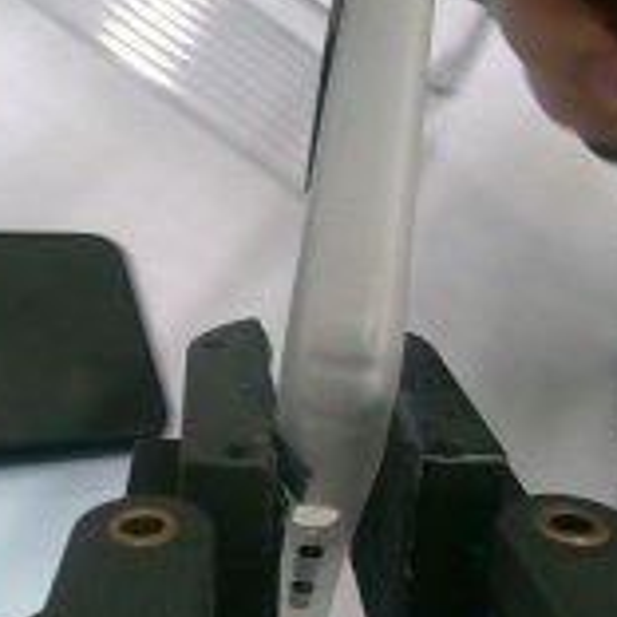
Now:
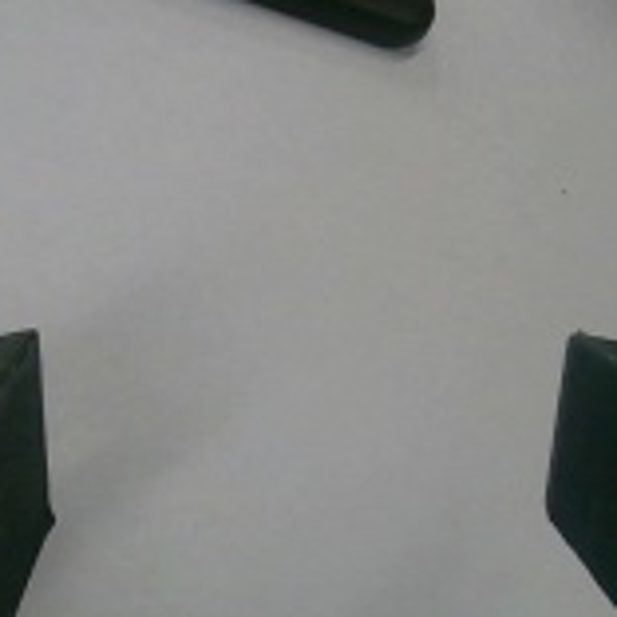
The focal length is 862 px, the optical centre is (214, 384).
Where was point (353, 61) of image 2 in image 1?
[109, 480]
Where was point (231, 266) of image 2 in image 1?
out of view
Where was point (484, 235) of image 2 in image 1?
hidden
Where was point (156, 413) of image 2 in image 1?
out of view
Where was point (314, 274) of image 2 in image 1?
out of view
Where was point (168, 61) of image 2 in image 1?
out of view
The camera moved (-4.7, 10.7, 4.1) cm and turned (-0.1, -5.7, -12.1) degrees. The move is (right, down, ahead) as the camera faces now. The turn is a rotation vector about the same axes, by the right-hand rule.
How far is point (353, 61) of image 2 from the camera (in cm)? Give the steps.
Same point in image 1: (109, 480)
Lens distortion: small
Without the rotation = (109, 480) rotated by (0.1, 5.7, 12.1) degrees = (177, 463)
Parallax in y = 463 - 61 = 402 px
Pixels from centre = 463 - 384 = 79 px
Depth = (focal length * move down - pixels from centre * move ahead) / parallax = (862 * 10.7 - 79 * 4.1) / 402 = (9223.4 - 323.9) / 402 = 8899.5 / 402 = 22.1 cm
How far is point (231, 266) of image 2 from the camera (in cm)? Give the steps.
Same point in image 1: out of view, so can't triangulate
Depth ~ 17.7 cm
